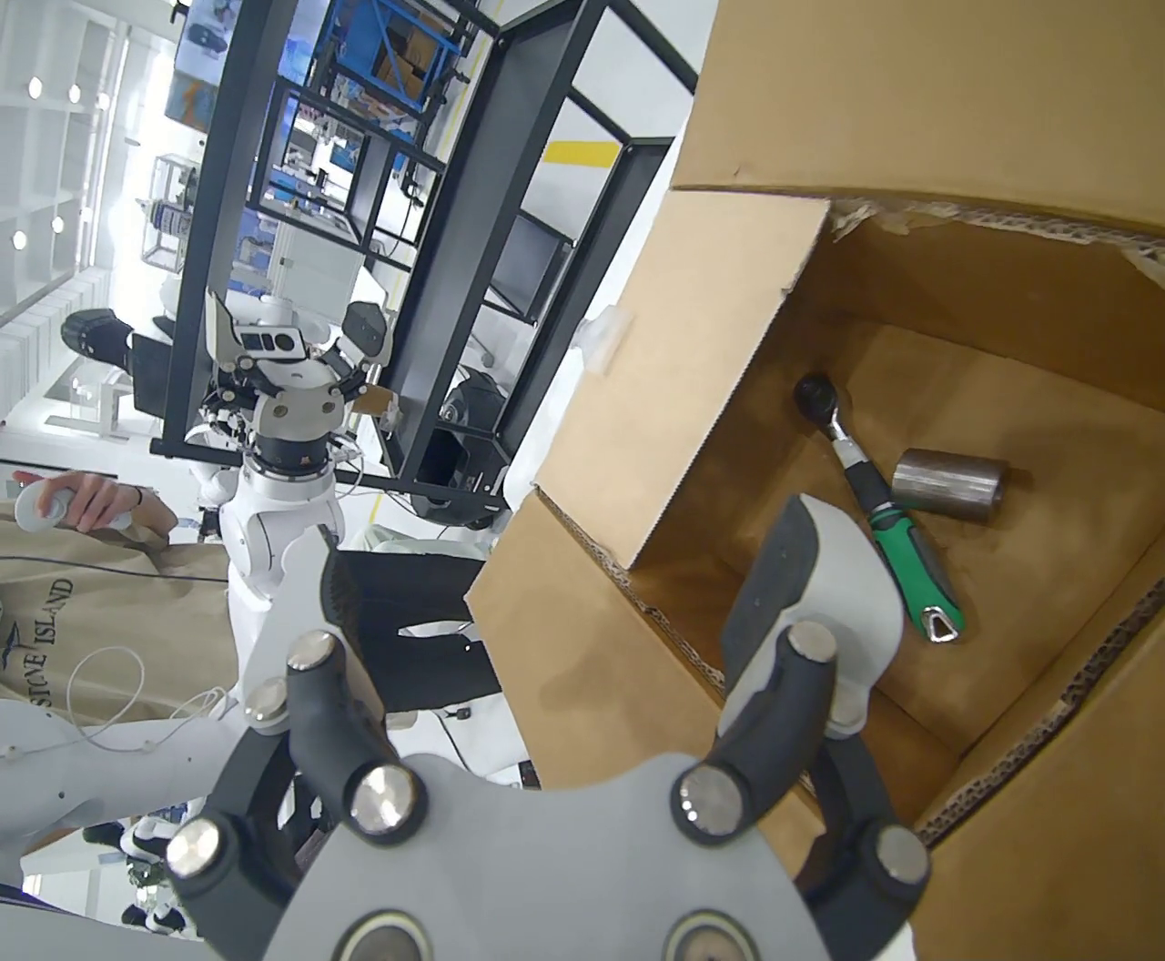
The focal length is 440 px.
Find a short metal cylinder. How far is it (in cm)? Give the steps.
Position in the image: (949, 483)
Opposite edges: (943, 515), (953, 453)
Size in the image = sqrt((953 - 943)**2 + (515 - 453)**2) = 63 px
True size ~ 3.7 cm
Distance = focal length * true size / size in the image = 440 * 3.7 / 63 = 25.8 cm
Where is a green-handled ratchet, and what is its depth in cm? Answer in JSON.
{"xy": [897, 539], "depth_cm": 27.0}
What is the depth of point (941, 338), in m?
0.279
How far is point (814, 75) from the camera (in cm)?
19.8
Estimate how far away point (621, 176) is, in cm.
95.2
